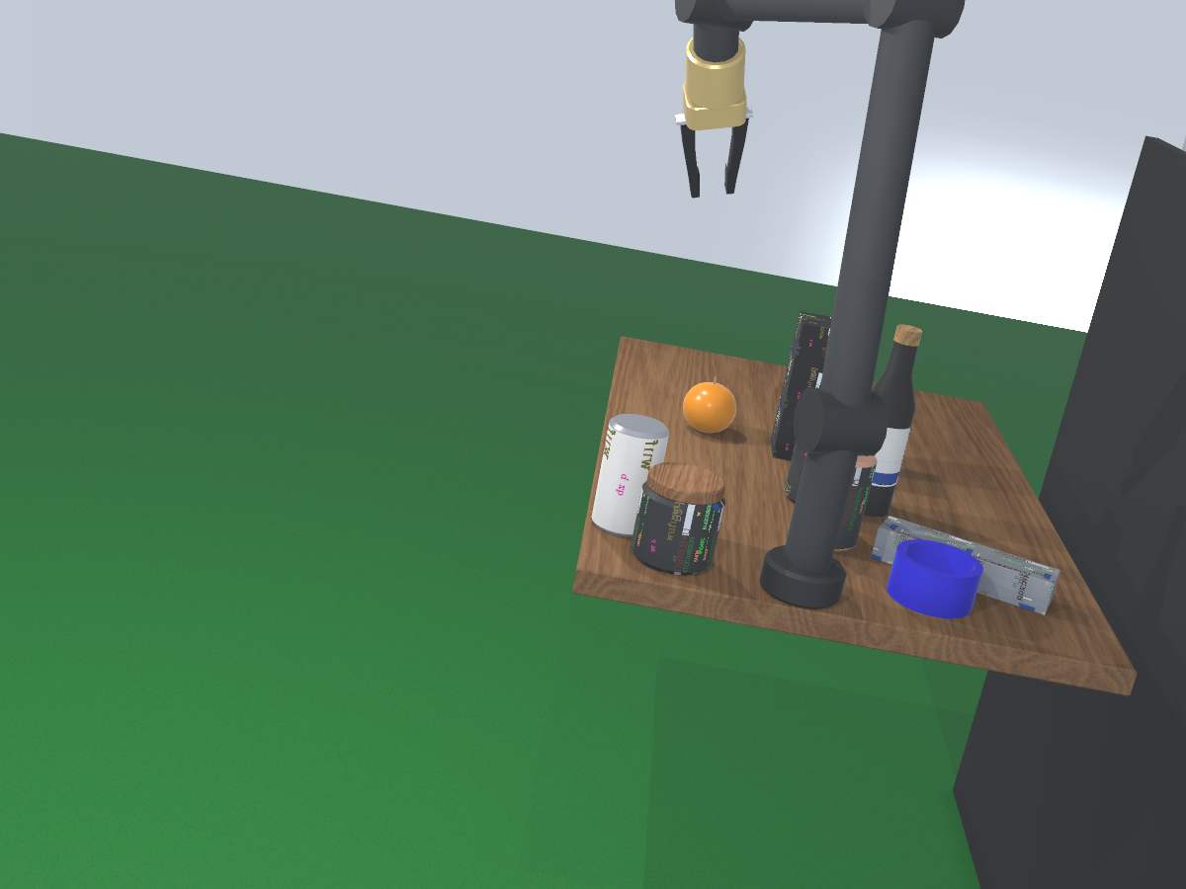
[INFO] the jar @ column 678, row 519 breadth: 0.3ft
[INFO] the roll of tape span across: 0.3ft
